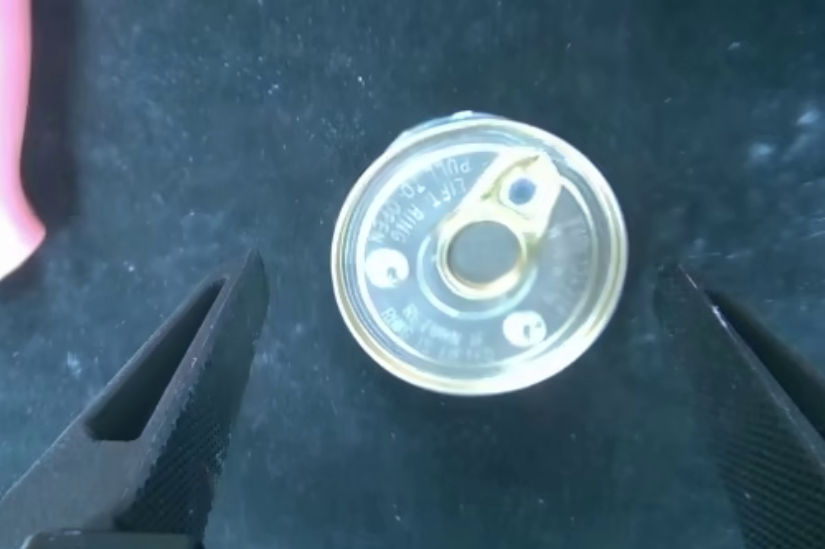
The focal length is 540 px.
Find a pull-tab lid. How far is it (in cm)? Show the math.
Position in the image: (477, 249)
Endpoints: (376, 161), (582, 354)
Span in pixels = sqrt((582 - 376)**2 + (354 - 161)**2) = 282 px
Physical span ~ 6.5 cm
Depth = focal length * physical span / span in pixels = 540 * 6.5 / 282 = 12.4 cm
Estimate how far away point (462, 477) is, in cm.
18.9
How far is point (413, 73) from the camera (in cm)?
13.4
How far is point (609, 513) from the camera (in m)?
0.19
